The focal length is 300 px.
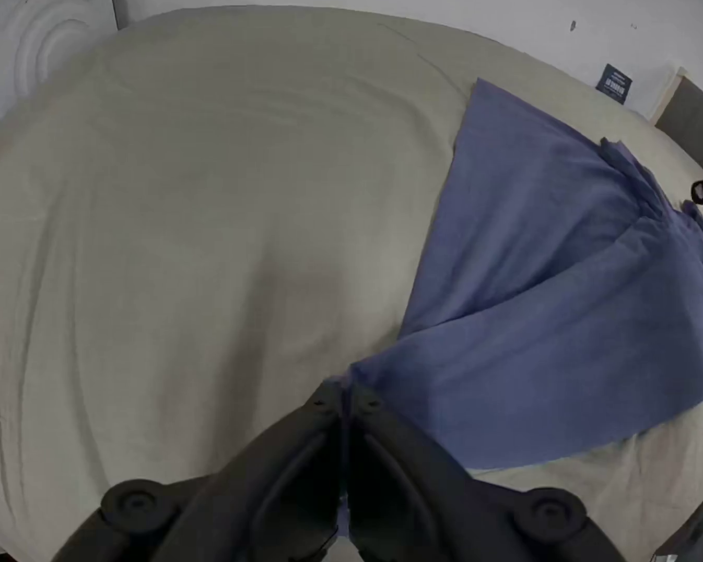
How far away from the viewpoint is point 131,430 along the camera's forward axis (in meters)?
0.102

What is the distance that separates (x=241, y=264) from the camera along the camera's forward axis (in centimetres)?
14.9

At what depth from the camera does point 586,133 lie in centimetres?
32.4

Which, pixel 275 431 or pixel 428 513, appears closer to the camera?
pixel 428 513

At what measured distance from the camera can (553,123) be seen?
0.963 ft

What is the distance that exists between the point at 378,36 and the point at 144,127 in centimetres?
43.3

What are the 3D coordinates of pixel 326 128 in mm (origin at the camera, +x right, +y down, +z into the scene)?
(-20, -121, 214)

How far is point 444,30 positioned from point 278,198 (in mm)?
819

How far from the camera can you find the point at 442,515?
1.82 inches

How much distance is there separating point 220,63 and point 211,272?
313 millimetres

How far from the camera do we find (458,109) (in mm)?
266

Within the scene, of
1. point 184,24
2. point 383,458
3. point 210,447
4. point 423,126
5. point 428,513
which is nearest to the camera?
point 428,513

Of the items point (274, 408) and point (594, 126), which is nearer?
point (274, 408)

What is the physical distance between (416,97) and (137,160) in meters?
0.270

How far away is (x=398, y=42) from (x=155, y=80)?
15.58 inches

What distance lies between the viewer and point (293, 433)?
76 millimetres

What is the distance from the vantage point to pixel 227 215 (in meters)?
0.163

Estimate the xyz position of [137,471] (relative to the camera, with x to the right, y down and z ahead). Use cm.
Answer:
(-9.6, 8.8, 9.3)

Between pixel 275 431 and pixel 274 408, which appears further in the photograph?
pixel 274 408

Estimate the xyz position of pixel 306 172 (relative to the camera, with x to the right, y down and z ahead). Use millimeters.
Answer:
(-30, -72, 187)

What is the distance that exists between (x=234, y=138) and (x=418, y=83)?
0.742 feet

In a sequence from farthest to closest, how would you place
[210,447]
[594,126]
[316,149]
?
[594,126], [316,149], [210,447]

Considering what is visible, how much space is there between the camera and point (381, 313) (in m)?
0.145
